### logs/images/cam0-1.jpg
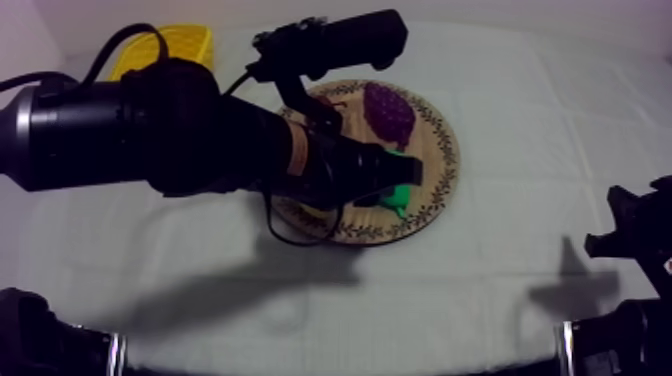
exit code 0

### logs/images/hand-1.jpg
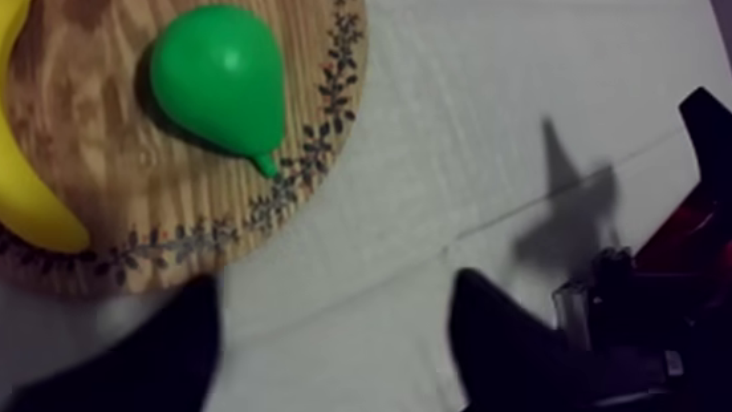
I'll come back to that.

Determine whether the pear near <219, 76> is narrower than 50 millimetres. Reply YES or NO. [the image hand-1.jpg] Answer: NO.
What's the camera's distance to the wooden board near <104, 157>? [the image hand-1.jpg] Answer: 263 millimetres.
